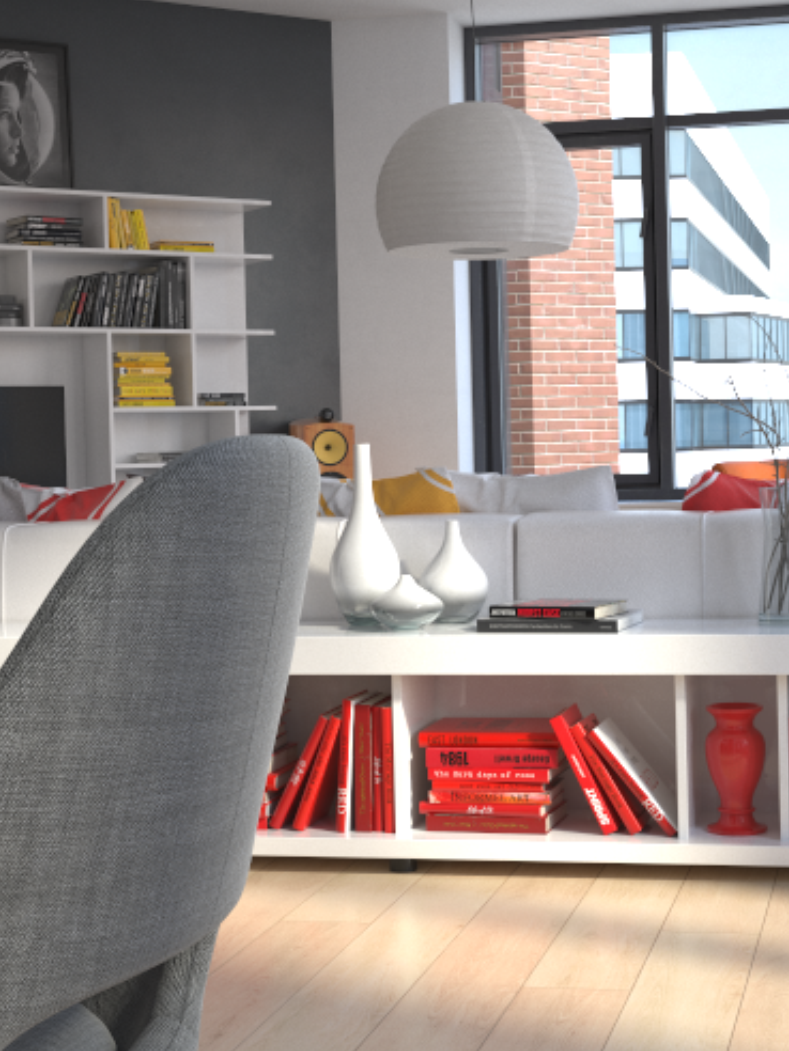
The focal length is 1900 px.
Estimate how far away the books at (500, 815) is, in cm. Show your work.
Opposite edges: (421, 814), (561, 817)
Actual size ≈ 29.9 cm
Size in the image = √((561 - 421)² + (817 - 814)²) = 140 px
Distance from the camera = focal length × actual size / size in the image = 1900 × 29.9 / 140 = 405.8 cm
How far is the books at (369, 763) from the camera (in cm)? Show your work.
Opposite edges: (373, 695), (373, 831)
Actual size ≈ 29.3 cm
Size in the image = 831 - 695 = 136 px
Distance from the camera = focal length × actual size / size in the image = 1900 × 29.3 / 136 = 409.3 cm
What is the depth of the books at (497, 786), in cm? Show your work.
Opposite edges: (433, 786), (560, 786)
Actual size ≈ 27.0 cm
Size in the image = 560 - 433 = 127 px
Distance from the camera = focal length × actual size / size in the image = 1900 × 27.0 / 127 = 403.9 cm
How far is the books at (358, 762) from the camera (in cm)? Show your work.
Opposite edges: (353, 699), (352, 830)
Actual size ≈ 28.2 cm
Size in the image = √((353 - 352)² + (830 - 699)²) = 131 px
Distance from the camera = focal length × actual size / size in the image = 1900 × 28.2 / 131 = 409.0 cm
